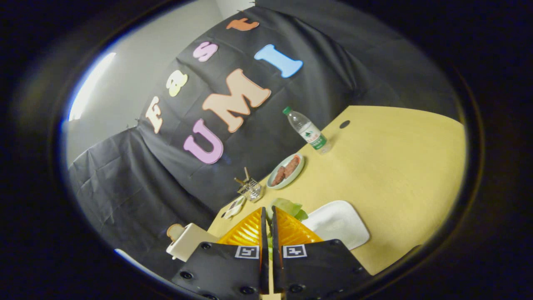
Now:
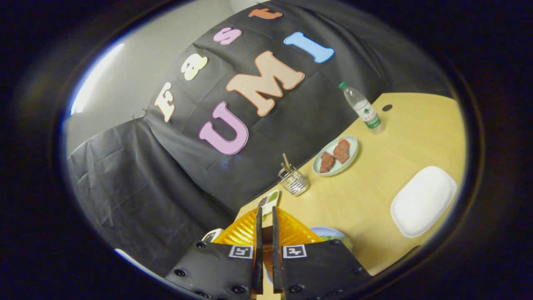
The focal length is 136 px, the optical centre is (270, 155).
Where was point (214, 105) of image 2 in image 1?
[194, 121]
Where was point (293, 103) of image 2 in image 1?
[261, 119]
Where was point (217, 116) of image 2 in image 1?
[197, 131]
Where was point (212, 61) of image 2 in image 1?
[191, 79]
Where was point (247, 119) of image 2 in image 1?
[221, 134]
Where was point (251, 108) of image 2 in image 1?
[223, 125]
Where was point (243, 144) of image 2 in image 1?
[220, 155]
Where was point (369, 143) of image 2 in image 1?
[313, 163]
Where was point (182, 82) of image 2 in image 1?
[167, 97]
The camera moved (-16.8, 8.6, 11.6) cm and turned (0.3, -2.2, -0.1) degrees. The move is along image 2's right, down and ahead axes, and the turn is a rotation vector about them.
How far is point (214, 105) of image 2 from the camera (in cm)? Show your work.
In image 1: (194, 121)
Lens distortion: too large to triangulate
Estimated depth ≈ 79.5 cm
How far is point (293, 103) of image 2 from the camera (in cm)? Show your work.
In image 1: (261, 119)
Lens distortion: too large to triangulate
Estimated depth ≈ 72.5 cm
